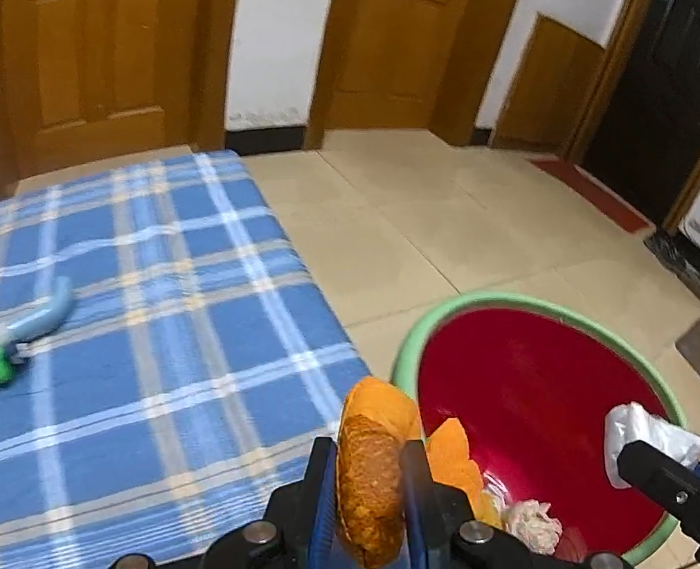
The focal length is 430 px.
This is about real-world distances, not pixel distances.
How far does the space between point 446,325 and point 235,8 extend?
1.414 m

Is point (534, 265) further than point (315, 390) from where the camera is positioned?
Yes

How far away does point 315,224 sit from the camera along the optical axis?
4.429ft

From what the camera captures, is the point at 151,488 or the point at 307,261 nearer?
the point at 151,488

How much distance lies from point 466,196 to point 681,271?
1.215 metres

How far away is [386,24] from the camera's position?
1.721m

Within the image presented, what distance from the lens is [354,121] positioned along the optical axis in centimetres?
202.0

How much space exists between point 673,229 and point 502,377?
2.388m

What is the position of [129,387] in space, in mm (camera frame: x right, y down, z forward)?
(-118, 51, 199)

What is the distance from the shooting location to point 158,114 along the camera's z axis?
1.506 metres

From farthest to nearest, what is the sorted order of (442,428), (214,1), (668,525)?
(214,1) → (668,525) → (442,428)

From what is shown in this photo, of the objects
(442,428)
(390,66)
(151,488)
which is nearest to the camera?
(442,428)

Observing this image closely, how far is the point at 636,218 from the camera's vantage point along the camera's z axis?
2.111 meters

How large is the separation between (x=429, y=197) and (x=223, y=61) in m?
0.938

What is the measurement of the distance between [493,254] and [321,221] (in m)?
0.593

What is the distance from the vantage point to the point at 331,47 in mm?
1492

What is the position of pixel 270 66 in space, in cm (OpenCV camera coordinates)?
(-30.2, -82.0, 142.9)

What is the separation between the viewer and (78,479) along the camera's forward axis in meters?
0.156

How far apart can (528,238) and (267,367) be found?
1.553 metres

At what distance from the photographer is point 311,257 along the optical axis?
1.214m

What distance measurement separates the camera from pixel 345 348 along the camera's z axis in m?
0.244

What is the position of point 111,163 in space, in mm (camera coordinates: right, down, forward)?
(-957, -513, 1482)

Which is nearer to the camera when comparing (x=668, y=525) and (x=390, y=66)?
(x=668, y=525)
